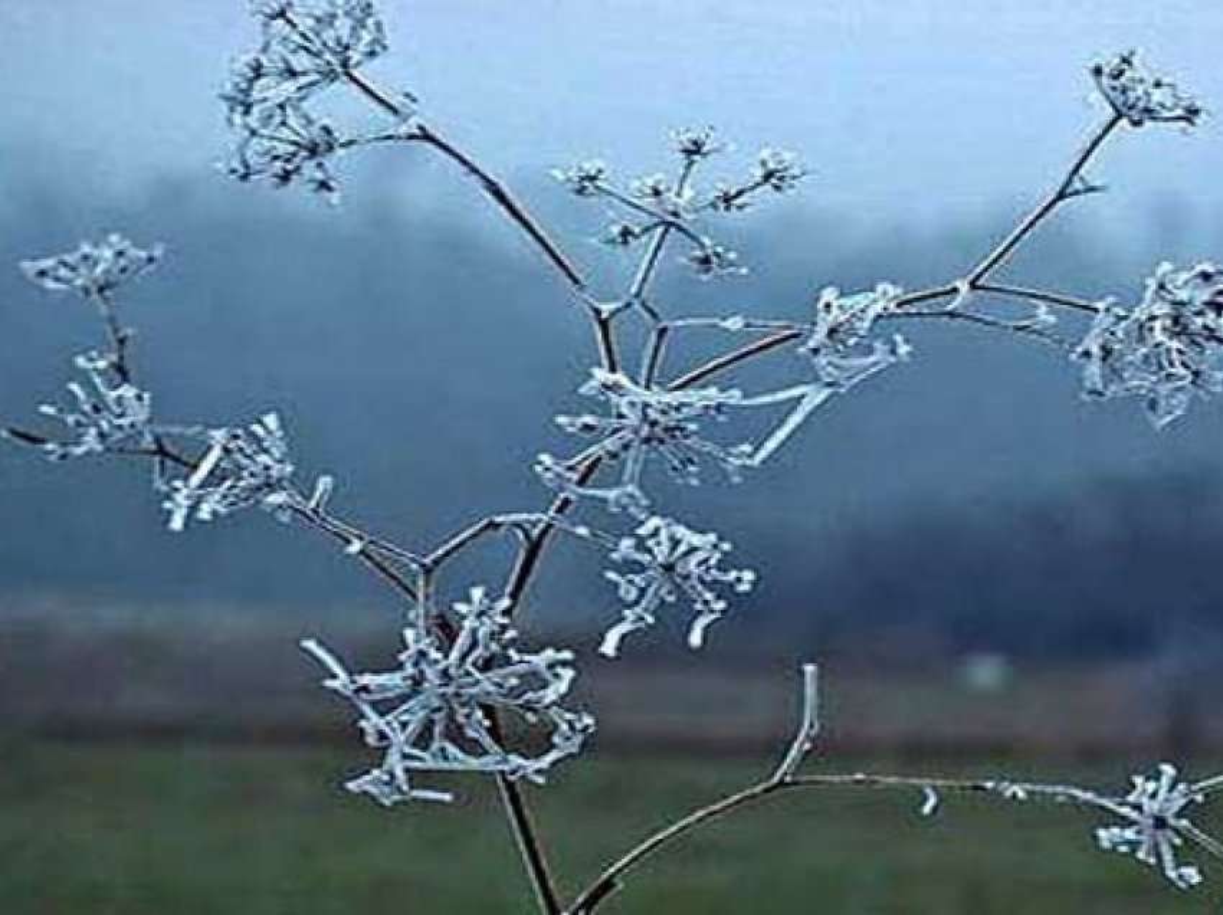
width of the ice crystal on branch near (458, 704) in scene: 3.9 centimeters
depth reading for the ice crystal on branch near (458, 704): 73.1 centimeters
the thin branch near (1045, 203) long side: 4.4 centimeters
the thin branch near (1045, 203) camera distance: 79.0 centimeters
